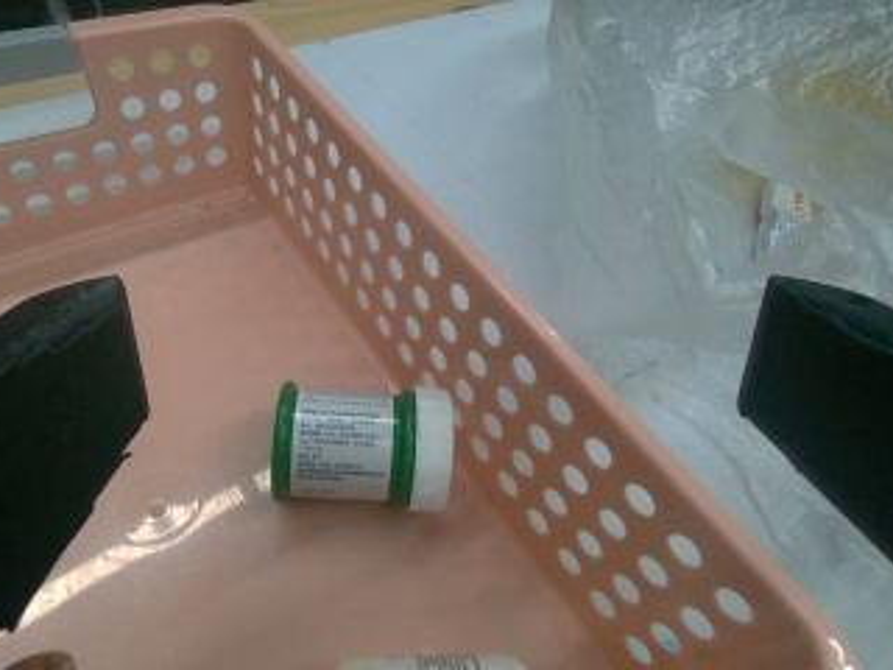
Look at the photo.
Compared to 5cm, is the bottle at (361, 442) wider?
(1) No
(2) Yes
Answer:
1
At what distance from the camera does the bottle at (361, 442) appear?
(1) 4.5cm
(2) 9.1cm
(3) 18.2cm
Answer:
3
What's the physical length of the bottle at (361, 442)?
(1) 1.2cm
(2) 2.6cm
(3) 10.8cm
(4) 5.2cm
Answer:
4
